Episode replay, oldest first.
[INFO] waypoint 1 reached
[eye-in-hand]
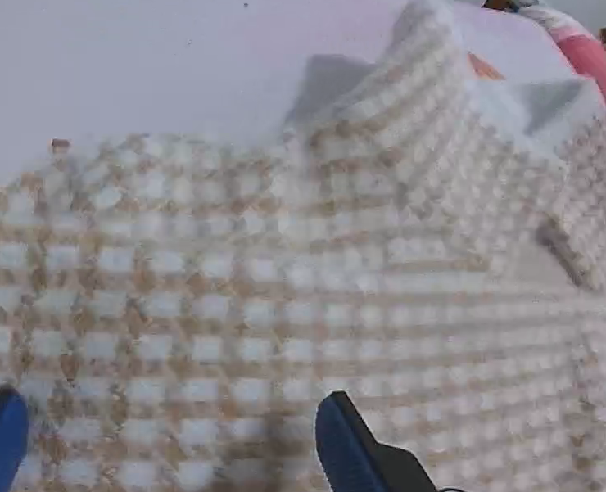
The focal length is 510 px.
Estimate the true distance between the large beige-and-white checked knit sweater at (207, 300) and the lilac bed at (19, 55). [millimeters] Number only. 133
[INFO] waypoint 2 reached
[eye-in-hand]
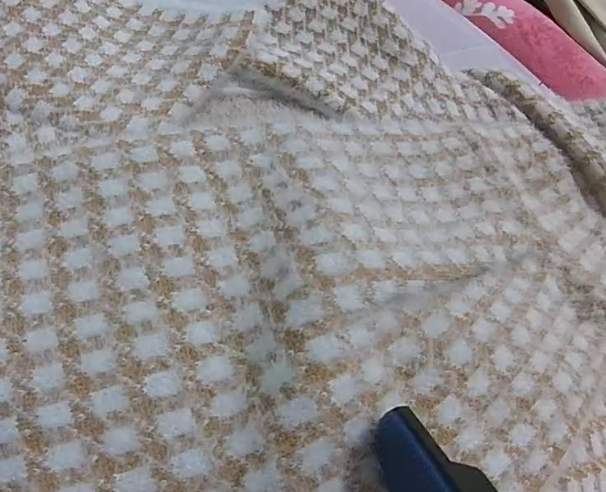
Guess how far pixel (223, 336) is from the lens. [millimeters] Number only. 110
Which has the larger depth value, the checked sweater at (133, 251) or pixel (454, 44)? pixel (454, 44)
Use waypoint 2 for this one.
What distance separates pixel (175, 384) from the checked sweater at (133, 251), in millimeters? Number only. 36
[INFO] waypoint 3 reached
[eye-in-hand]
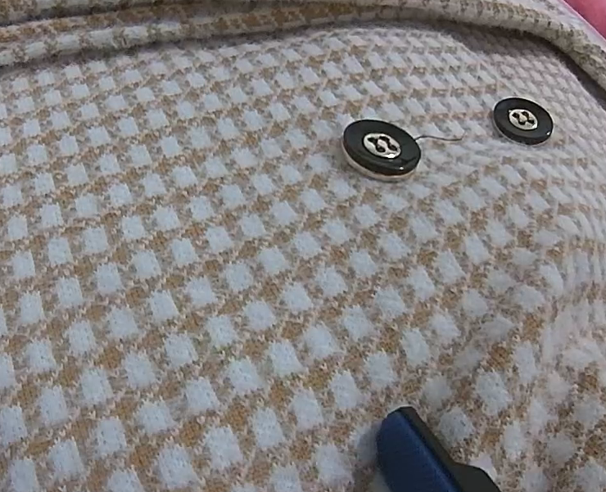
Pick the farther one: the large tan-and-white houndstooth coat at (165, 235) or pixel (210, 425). large tan-and-white houndstooth coat at (165, 235)
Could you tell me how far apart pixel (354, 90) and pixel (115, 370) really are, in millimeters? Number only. 139
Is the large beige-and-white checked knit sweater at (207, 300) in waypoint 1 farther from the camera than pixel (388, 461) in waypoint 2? yes
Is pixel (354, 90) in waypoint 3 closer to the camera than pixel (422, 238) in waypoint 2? no
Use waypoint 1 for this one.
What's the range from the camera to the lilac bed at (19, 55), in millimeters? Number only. 169
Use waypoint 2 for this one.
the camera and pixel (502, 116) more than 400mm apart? no
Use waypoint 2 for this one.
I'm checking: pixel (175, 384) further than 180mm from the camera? no
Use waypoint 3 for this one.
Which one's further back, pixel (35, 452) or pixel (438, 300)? pixel (438, 300)
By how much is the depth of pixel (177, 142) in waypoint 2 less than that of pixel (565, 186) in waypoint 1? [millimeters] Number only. 109
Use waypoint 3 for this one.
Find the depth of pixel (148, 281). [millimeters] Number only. 123
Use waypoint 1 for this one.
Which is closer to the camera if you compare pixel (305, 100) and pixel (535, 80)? pixel (305, 100)
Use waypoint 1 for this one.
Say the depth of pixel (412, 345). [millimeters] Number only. 157
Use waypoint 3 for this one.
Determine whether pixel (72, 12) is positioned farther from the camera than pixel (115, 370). yes
